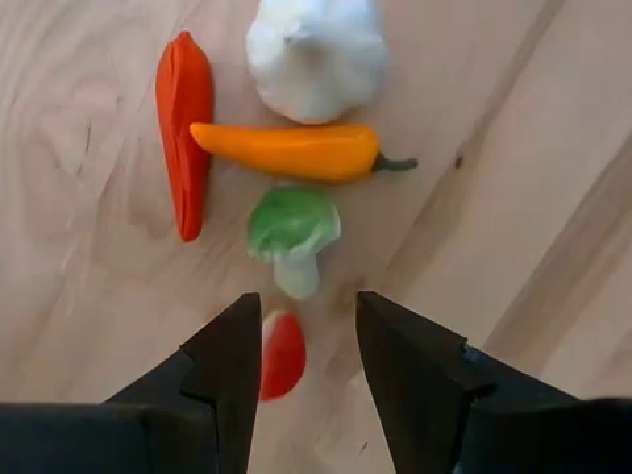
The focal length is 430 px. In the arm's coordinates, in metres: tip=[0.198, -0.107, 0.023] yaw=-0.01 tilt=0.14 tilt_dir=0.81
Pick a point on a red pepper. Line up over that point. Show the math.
Red pepper: at (186, 129)
Spot straight below the gripper: (294, 289)
Error right in the picture ≈ -0.030 m
Error up in the picture ≈ 0.047 m
Picture right, in the arm's axes = (cos(yaw), sin(yaw)) = (cos(-0.01), sin(-0.01)) = (1.000, -0.010)
Picture up, in the arm's axes = (-sin(yaw), cos(yaw)) = (0.010, 1.000)
Move = error right · picture right + error up · picture up = -0.030 · (1.000, -0.010) + 0.047 · (0.010, 1.000) = (-0.030, 0.047) m
Goal = tip + move = (0.198, -0.107) + (-0.030, 0.047) = (0.168, -0.060) m
Length of the move = √((-0.030)² + 0.047²) = 0.056 m
Lined up before the move (within 0.02 m)? 0.056 ≥ 0.02, so no
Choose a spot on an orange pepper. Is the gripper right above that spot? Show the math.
Orange pepper: at (291, 150)
Spot straight below the gripper: (294, 289)
Error right in the picture ≈ -0.001 m
Error up in the picture ≈ 0.041 m
Picture right, in the arm's axes = (cos(yaw), sin(yaw)) = (cos(-0.01), sin(-0.01)) = (1.000, -0.010)
Picture up, in the arm's axes = (-sin(yaw), cos(yaw)) = (0.010, 1.000)
Move = error right · picture right + error up · picture up = -0.001 · (1.000, -0.010) + 0.041 · (0.010, 1.000) = (-0.001, 0.041) m
Goal = tip + move = (0.198, -0.107) + (-0.001, 0.041) = (0.197, -0.066) m
Length of the move = √((-0.001)² + 0.041²) = 0.041 m
Lined up (within 0.02 m)? 0.041 ≥ 0.02, so no
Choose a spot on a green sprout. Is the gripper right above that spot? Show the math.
Green sprout: at (291, 231)
Spot straight below the gripper: (294, 289)
Error right in the picture ≈ -0.002 m
Error up in the picture ≈ 0.020 m
Picture right, in the arm's axes = (cos(yaw), sin(yaw)) = (cos(-0.01), sin(-0.01)) = (1.000, -0.010)
Picture up, in the arm's axes = (-sin(yaw), cos(yaw)) = (0.010, 1.000)
Move = error right · picture right + error up · picture up = -0.002 · (1.000, -0.010) + 0.020 · (0.010, 1.000) = (-0.002, 0.020) m
Goal = tip + move = (0.198, -0.107) + (-0.002, 0.020) = (0.196, -0.087) m
Length of the move = √((-0.002)² + 0.020²) = 0.02010 m
Lined up (within 0.02 m)? 0.02010 ≥ 0.02, so no
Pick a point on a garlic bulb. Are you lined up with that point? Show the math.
Garlic bulb: at (317, 53)
Spot straight below the gripper: (294, 289)
Error right in the picture ≈ 0.002 m
Error up in the picture ≈ 0.063 m
Picture right, in the arm's axes = (cos(yaw), sin(yaw)) = (cos(-0.01), sin(-0.01)) = (1.000, -0.010)
Picture up, in the arm's axes = (-sin(yaw), cos(yaw)) = (0.010, 1.000)
Move = error right · picture right + error up · picture up = 0.002 · (1.000, -0.010) + 0.063 · (0.010, 1.000) = (0.003, 0.063) m
Goal = tip + move = (0.198, -0.107) + (0.003, 0.063) = (0.201, -0.044) m
Length of the move = √(0.003² + 0.063²) = 0.063 m
Lined up (within 0.02 m)? 0.063 ≥ 0.02, so no
